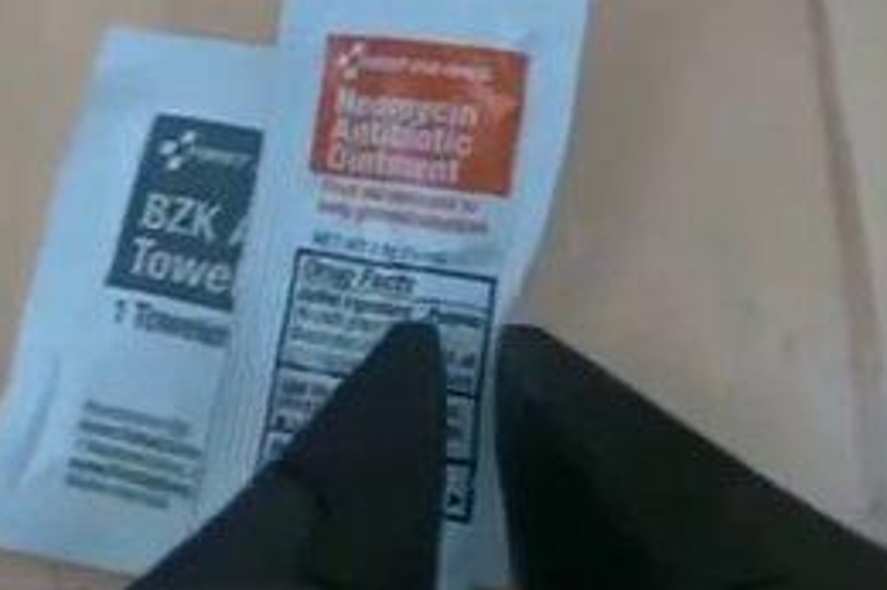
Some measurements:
> With the camera turning rightward, would whatever is at the centre of the current view leave the shot later or earlier than the dark-labelled towelette packet at <134, 329>?
Later.
> Putting the dark-labelled towelette packet at <134, 329> and the orange-labelled packet at <407, 247> in a lunchbox without changing their sideways order in the image, on which side does the orange-labelled packet at <407, 247> end up: left or right?
Right.
